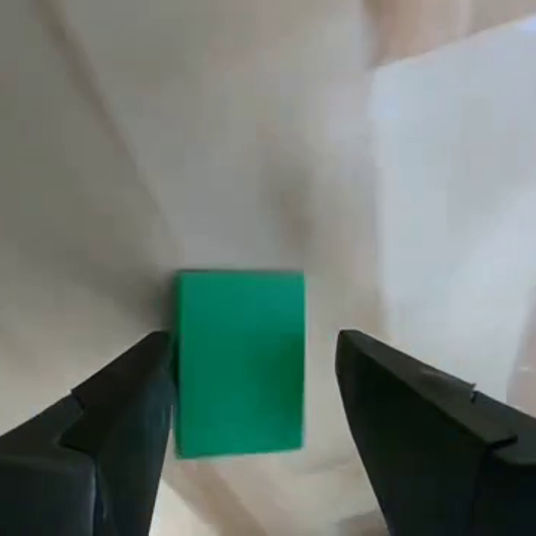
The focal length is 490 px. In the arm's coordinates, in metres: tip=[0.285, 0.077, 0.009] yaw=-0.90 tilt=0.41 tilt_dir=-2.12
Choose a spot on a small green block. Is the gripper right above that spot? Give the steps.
Small green block: pixel (240, 362)
Spot straight below the gripper: (263, 341)
Gap right in the image: about -0.005 m
Gap up in the image: about -0.003 m
Image right, in the arm's axes = (cos(yaw), sin(yaw)) = (cos(-0.90), sin(-0.90)) = (0.622, -0.783)
Image up, in the arm's axes = (-sin(yaw), cos(yaw)) = (0.783, 0.622)
Move = gap right * image right + gap up * image up = -0.005 * (0.622, -0.783) + (-0.003) * (0.783, 0.622) = (-0.005, 0.002) m
New position = tip + move = (0.285, 0.077) + (-0.005, 0.002) = (0.280, 0.079) m
Length of the move = sqrt((-0.005)^2 + 0.002^2) = 0.005 m
Lined up (within 0.02 m)? 0.005 < 0.02, so yes
